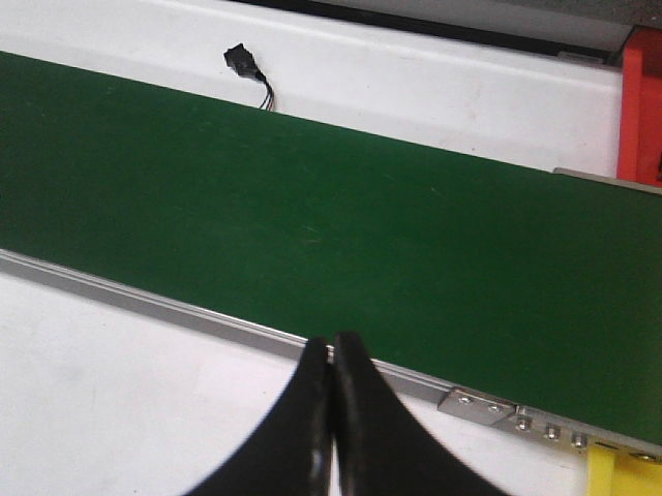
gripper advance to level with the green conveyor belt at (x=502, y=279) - 16.1 cm
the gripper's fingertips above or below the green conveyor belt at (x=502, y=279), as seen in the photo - Below
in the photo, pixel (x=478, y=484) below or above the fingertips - Below
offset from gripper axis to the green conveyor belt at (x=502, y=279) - Right: 9.7 cm, down: 5.3 cm
